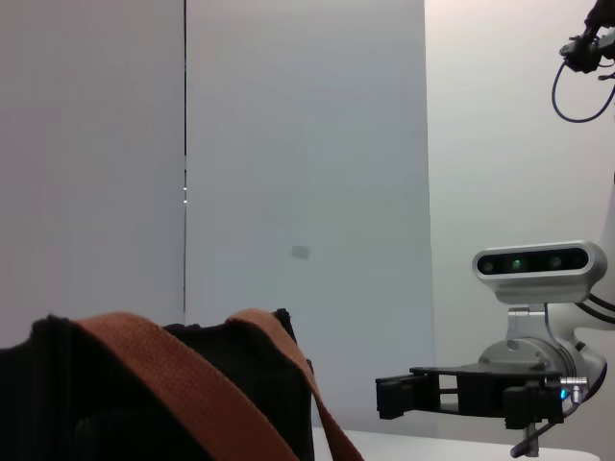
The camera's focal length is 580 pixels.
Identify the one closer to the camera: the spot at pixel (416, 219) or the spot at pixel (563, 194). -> The spot at pixel (416, 219).
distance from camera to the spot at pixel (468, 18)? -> Approx. 166.9 centimetres.
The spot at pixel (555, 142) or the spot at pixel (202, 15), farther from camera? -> The spot at pixel (555, 142).
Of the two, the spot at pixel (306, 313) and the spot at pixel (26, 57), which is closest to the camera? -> The spot at pixel (26, 57).
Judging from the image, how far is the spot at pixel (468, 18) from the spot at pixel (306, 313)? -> Approx. 115.5 centimetres.
